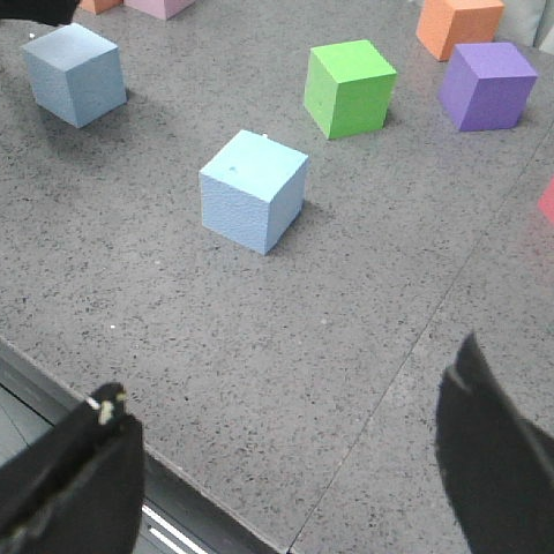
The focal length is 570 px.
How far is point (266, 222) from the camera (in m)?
0.415
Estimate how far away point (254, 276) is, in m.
0.431
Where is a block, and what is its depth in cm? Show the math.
Position in the image: (252, 184)
Endpoints: (229, 238), (272, 141)
Span in the image = √((272 - 229)² + (238 - 141)²) = 106 px
Actual span ≈ 8.2 cm
Distance = focal length × actual span / span in the image = 570 × 8.2 / 106 = 44.1 cm
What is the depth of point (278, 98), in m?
0.581
